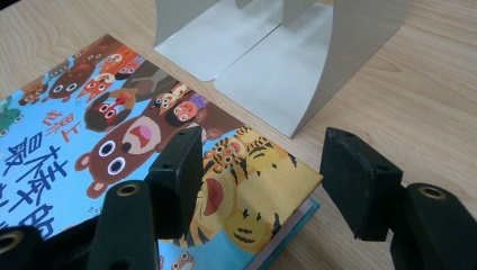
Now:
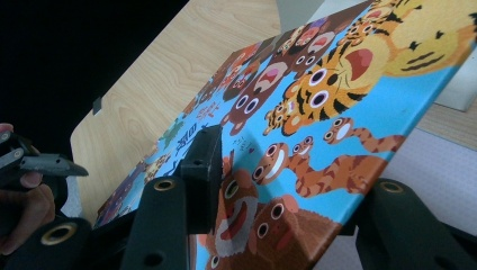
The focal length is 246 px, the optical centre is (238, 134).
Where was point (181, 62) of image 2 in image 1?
[49, 31]
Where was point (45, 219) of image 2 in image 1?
out of view
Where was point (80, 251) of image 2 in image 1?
on the gripper
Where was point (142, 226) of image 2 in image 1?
on the gripper
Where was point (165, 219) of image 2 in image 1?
on the gripper
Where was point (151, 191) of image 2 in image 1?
on the gripper
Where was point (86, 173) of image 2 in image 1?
out of view
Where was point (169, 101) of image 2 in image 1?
[14, 74]
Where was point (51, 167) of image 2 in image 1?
out of view
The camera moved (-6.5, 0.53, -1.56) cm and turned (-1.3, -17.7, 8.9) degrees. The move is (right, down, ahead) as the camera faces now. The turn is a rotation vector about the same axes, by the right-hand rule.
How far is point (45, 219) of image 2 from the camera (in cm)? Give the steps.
Match in image 1: out of view, so can't triangulate
Depth by eye ~ 24.6 cm
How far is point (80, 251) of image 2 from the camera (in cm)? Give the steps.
Match in image 1: it moves with the camera, so can't triangulate
Depth by eye ~ 5.1 cm
